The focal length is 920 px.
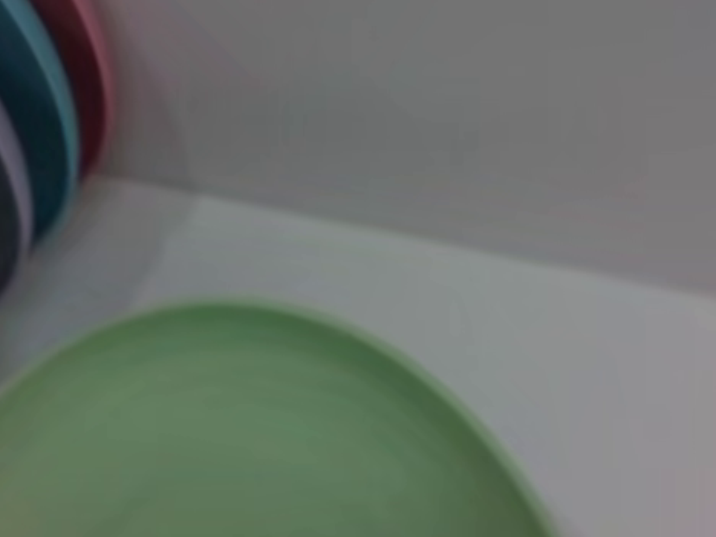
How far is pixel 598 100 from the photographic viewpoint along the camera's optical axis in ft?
1.157

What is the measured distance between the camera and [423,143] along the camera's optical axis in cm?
39.8

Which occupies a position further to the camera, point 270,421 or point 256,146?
point 256,146

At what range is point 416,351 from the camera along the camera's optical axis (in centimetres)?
39.8

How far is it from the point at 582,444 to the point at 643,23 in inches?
6.29

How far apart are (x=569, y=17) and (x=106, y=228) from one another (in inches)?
9.81

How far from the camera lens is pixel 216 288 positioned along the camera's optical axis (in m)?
0.430

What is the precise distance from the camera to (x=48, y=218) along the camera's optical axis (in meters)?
0.398

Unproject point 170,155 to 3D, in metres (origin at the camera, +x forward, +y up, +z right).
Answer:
(0.457, 0.056, -0.092)

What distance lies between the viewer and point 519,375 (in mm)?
386

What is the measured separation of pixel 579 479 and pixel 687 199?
0.120 meters

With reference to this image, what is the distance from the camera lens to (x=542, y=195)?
0.398 meters

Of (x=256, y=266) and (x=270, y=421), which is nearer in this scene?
(x=270, y=421)

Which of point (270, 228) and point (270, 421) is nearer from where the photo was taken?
point (270, 421)

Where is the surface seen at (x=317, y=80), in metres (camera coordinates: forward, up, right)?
(0.390, 0.080, -0.017)

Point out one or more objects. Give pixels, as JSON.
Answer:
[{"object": "plate", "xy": [230, 478]}]

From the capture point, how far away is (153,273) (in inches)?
17.26

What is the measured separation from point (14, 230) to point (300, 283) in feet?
0.422
